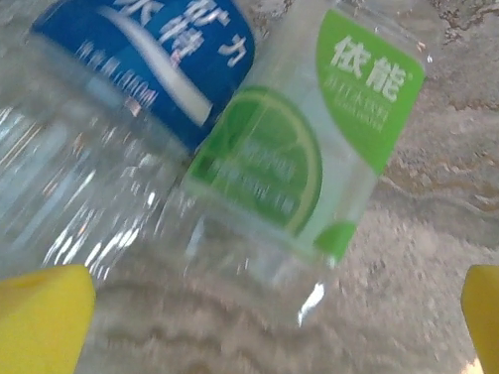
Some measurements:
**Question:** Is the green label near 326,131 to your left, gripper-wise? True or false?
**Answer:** false

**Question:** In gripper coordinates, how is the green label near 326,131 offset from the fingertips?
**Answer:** right by 0.6 in, up by 0.9 in, forward by 1.7 in

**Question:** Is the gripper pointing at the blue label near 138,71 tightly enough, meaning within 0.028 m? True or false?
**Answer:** false

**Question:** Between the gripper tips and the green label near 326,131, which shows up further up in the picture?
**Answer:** the green label near 326,131

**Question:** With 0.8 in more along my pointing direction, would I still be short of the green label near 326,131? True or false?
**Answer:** true

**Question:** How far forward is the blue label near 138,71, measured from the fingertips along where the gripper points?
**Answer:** 1.6 in

